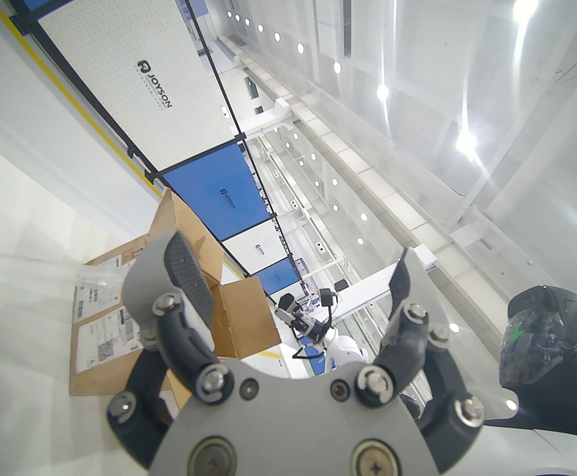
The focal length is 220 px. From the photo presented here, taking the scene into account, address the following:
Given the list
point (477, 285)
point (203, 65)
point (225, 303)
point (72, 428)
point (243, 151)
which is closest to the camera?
point (72, 428)

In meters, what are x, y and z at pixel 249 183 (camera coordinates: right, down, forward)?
(-0.624, -0.749, 2.966)

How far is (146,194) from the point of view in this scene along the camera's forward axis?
219.4 centimetres

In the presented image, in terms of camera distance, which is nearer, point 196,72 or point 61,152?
point 61,152

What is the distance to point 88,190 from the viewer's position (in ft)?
4.55

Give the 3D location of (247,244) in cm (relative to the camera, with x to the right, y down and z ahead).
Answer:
(-87.1, 13.1, 399.9)

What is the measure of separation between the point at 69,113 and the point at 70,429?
2152 mm

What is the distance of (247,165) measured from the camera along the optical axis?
2742 millimetres

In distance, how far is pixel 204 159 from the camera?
2.47 meters

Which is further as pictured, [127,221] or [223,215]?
[223,215]

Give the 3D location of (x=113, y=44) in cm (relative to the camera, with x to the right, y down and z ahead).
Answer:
(-138.6, -147.5, 148.5)

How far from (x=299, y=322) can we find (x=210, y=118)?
2.33 m

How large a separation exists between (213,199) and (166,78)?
1451 mm

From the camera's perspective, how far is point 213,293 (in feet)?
2.14

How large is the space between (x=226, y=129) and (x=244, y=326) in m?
2.30

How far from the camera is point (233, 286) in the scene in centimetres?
68.8

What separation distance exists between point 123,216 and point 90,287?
5.366 feet

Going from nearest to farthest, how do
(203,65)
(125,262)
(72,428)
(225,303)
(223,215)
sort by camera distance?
(72,428), (125,262), (225,303), (203,65), (223,215)

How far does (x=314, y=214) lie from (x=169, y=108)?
5.96m

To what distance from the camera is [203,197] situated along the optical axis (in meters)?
2.86

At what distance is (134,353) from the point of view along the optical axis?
0.986 feet

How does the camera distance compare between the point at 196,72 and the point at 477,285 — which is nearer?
the point at 196,72

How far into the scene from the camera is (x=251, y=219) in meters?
3.54
